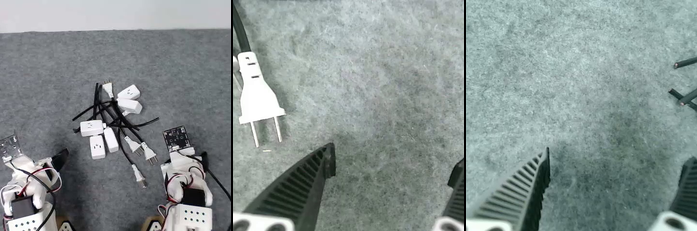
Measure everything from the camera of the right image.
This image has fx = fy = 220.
Could you estimate how far the spot at pixel (518, 191) is from the camera?
About 8.9 centimeters from the camera.
From where this photo was taken, how far away is the spot at pixel (620, 224)?
Depth: 15.4 centimeters.
Distance between the spot at pixel (518, 191) and the spot at pixel (563, 185) please
I'd say 6.8 centimeters.
how far away is the spot at pixel (508, 12) from the camera in this shot
17.2 centimeters.
Which is farther out, the spot at pixel (563, 185) or the spot at pixel (691, 98)?
the spot at pixel (691, 98)
How far do you reckon the spot at pixel (497, 42) is from the spot at pixel (620, 224)?
It comes to 16.1 centimeters.
